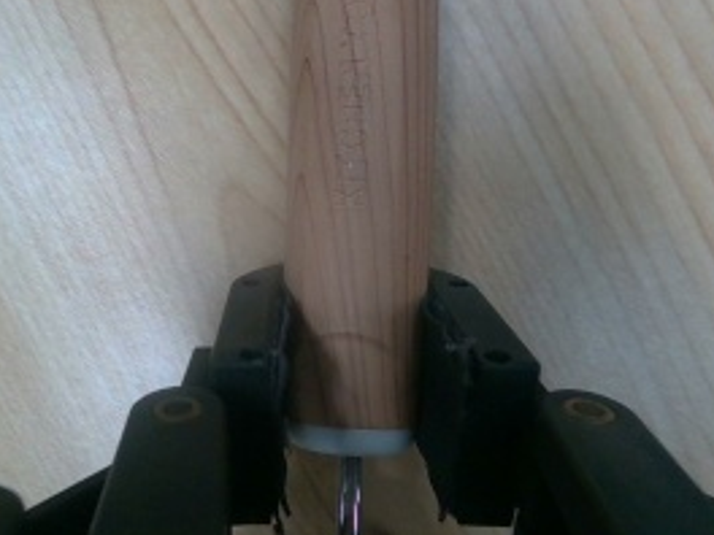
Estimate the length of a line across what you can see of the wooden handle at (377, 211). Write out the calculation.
True span ≈ 2.0 cm
Edge pixels: (291, 209), (429, 213)
Span in pixels = √((429 − 291)² + (213 − 209)²) = 138 px
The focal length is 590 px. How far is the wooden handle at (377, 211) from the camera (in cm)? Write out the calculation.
Depth = focal length × true span / span in pixels = 590 × 2.0 / 138 = 8.6 cm
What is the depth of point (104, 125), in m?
0.109
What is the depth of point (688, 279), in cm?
11.2
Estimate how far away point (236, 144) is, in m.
0.110
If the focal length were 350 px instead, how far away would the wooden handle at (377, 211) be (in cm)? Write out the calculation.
Depth = focal length × true span / span in pixels = 350 × 2.0 / 138 = 5.1 cm
